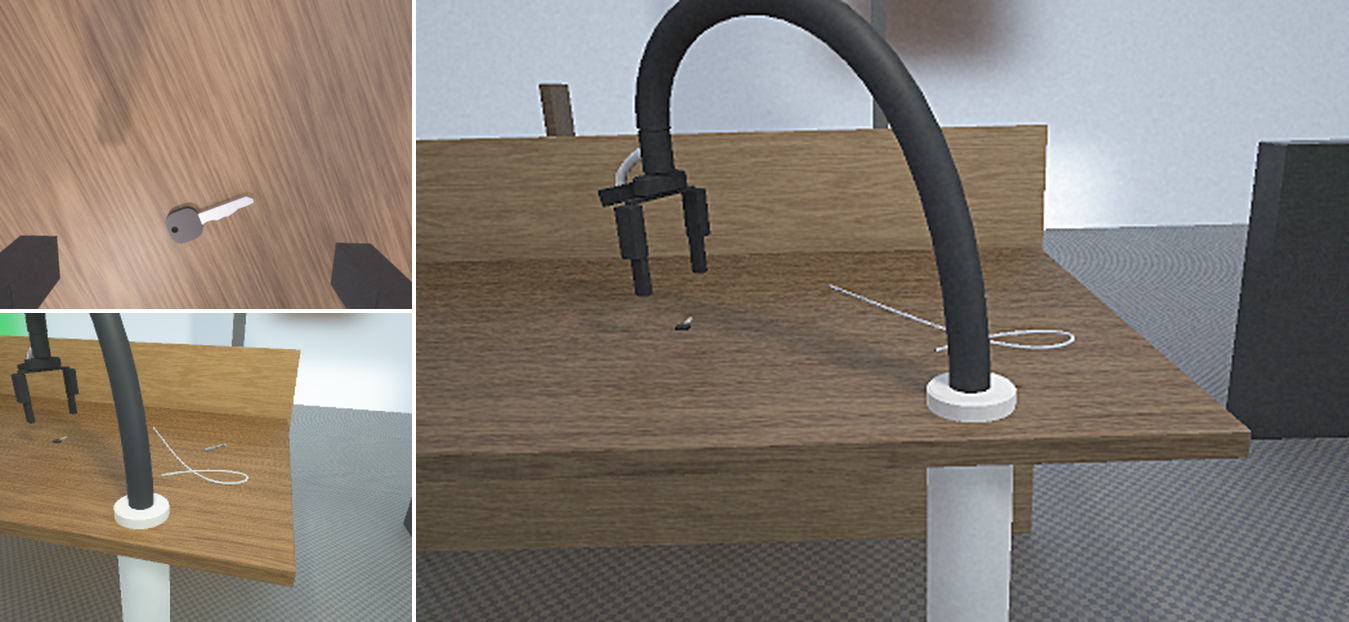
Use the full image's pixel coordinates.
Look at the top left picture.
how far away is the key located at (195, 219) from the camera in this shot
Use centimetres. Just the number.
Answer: 17.8
